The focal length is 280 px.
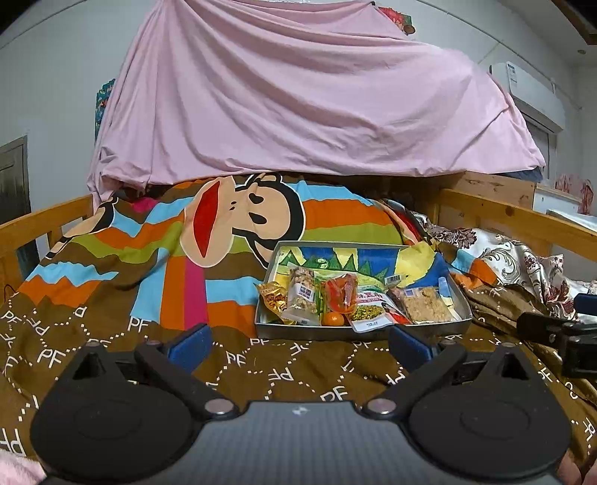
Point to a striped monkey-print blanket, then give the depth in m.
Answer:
(149, 269), 0.451 m

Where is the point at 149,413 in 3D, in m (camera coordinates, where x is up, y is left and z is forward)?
(-0.036, 0.036, 0.051)

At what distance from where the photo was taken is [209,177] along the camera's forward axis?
2.487 feet

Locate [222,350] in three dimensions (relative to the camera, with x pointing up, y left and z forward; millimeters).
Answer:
(-125, 106, 353)

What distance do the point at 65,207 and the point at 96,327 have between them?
459 millimetres

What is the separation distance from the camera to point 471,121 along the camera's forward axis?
684 mm

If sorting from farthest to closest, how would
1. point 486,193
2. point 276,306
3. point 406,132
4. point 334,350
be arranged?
1. point 406,132
2. point 486,193
3. point 276,306
4. point 334,350

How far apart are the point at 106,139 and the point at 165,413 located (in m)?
0.963

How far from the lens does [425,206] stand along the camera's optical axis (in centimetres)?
90.7

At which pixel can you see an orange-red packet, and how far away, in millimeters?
(341, 295), 438 millimeters

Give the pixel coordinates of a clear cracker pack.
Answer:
(429,306)

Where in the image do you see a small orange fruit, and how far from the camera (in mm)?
(332, 319), 403 mm

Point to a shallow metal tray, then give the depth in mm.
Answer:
(358, 332), 376 mm

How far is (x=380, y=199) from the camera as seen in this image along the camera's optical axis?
85.8 cm

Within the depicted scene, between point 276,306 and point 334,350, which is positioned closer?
point 334,350

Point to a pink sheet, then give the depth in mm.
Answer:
(299, 93), 734 mm

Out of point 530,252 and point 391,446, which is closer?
point 391,446

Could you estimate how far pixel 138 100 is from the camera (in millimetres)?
722

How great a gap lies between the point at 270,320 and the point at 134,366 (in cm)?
37.4

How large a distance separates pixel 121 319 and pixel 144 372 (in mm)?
325

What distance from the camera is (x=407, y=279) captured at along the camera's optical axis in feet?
1.795

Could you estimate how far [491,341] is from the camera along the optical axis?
34.2 centimetres

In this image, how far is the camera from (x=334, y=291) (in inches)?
17.38
